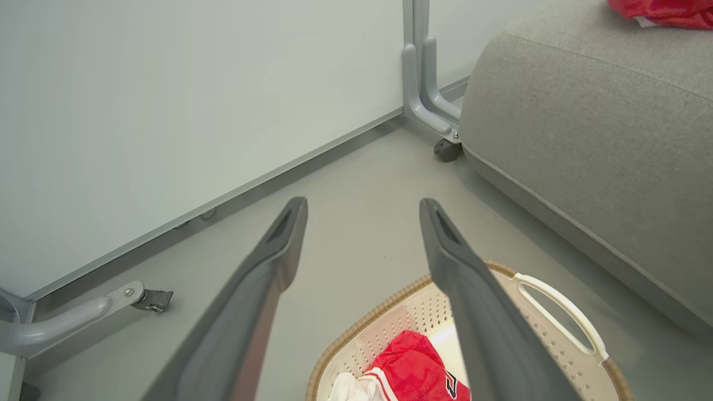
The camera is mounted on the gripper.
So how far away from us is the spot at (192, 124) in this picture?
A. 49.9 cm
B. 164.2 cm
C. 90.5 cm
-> A
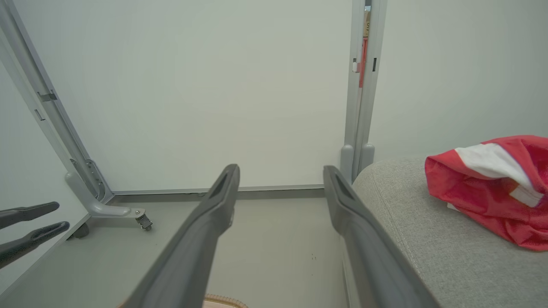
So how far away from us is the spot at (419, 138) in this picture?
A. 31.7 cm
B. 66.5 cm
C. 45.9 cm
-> B
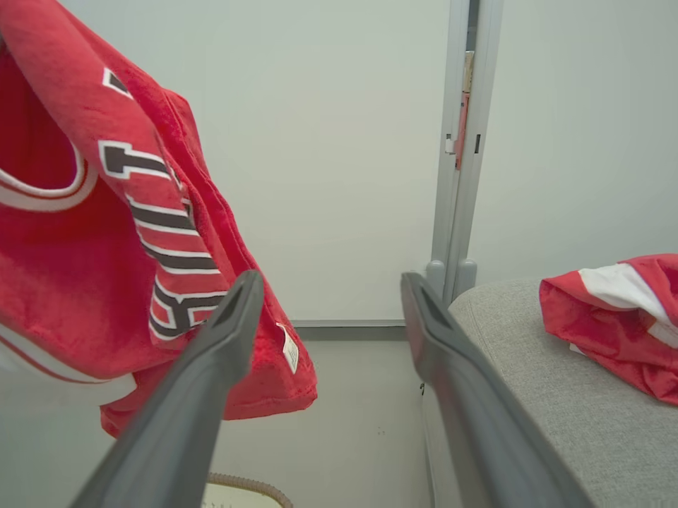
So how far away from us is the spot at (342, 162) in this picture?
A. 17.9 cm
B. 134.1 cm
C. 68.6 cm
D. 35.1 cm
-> C
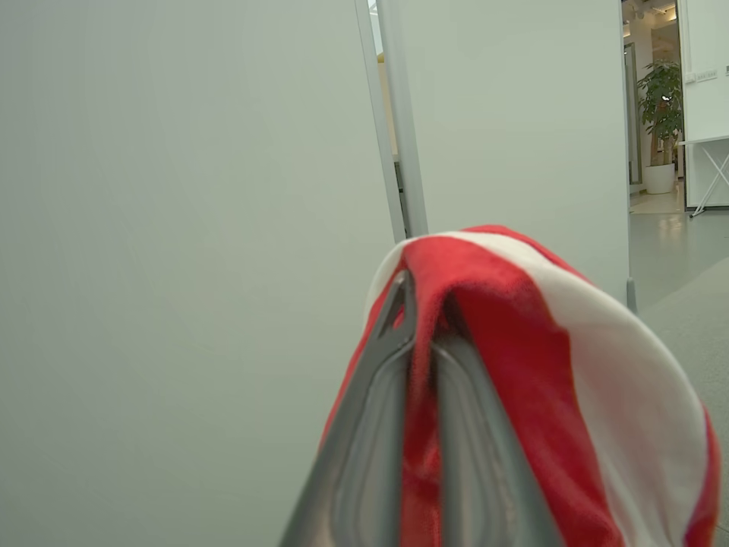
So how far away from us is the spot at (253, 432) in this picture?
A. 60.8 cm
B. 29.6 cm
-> A
